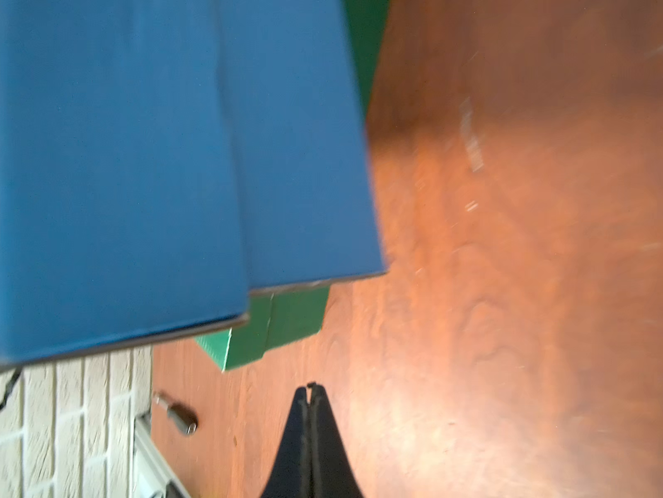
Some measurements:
The distance from the camera to the spot at pixel (x=388, y=116) is 253mm.
The segment joining the spot at pixel (x=455, y=50) and the spot at pixel (x=447, y=74) has a length of 16mm.
Seen from the camera, the spot at pixel (x=455, y=50) lies at a depth of 220mm.
Relative to the camera, the spot at pixel (x=456, y=350) sits at a depth of 221mm.
The spot at pixel (x=13, y=386) is at a depth of 474mm.
Relative to the camera, the spot at pixel (x=513, y=231) sits at a depth of 199mm.
The spot at pixel (x=385, y=332) appears at a camera distance of 257mm.
The distance between the camera and the spot at pixel (x=447, y=74) comes out to 224mm.
